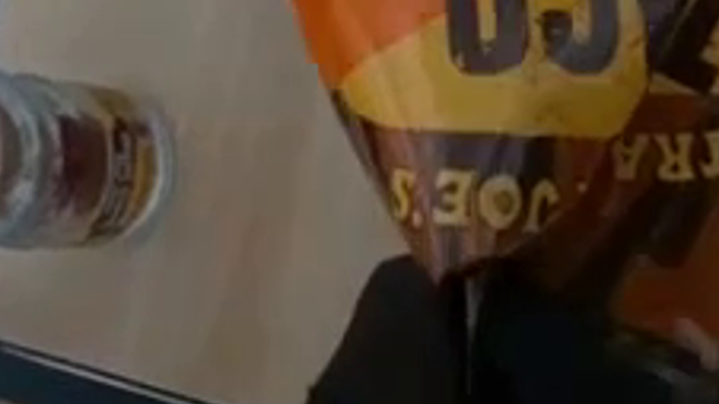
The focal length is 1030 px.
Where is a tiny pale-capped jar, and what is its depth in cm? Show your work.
Pixel: (30, 160)
Opposite edges: (25, 250), (36, 78)
Size in the image = sqrt((36 - 25)^2 + (250 - 78)^2) = 172 px
Actual size ≈ 3.8 cm
Depth = focal length * actual size / size in the image = 1030 * 3.8 / 172 = 22.8 cm
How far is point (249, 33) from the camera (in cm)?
26.1
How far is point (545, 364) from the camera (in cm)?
8.1
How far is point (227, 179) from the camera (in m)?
0.261
